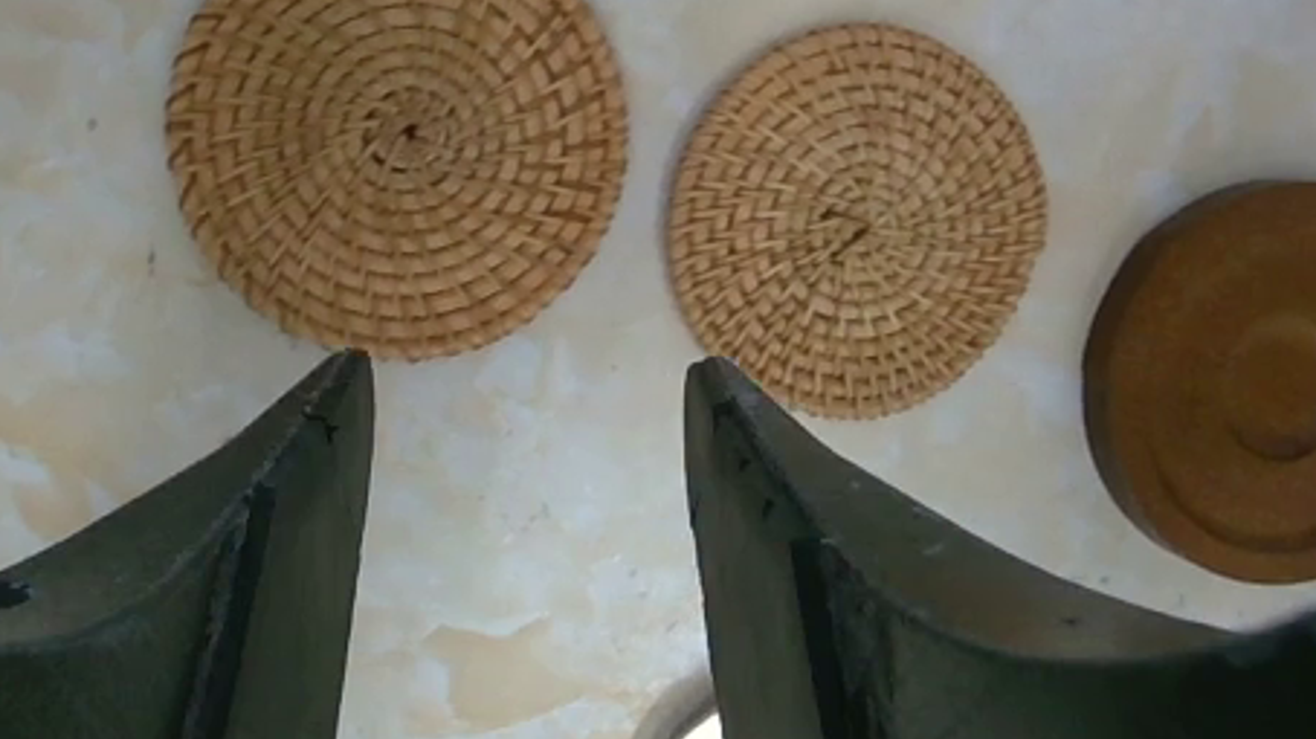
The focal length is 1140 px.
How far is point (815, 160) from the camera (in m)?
0.281
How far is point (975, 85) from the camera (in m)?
0.287
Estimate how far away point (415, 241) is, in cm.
27.0
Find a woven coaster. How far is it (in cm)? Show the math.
Location: (401, 123)
Opposite edges: (194, 233), (598, 31)
Apparent size = √((598 - 194)² + (233 - 31)²) = 452 px
Actual size ≈ 10.6 cm
Depth = focal length × actual size / apparent size = 1140 × 10.6 / 452 = 26.7 cm
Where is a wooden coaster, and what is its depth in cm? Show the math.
Location: (1265, 328)
Opposite edges: (1259, 186), (1259, 581)
Apparent size = 581 - 186 = 395 px
Actual size ≈ 10.7 cm
Depth = focal length × actual size / apparent size = 1140 × 10.7 / 395 = 30.9 cm
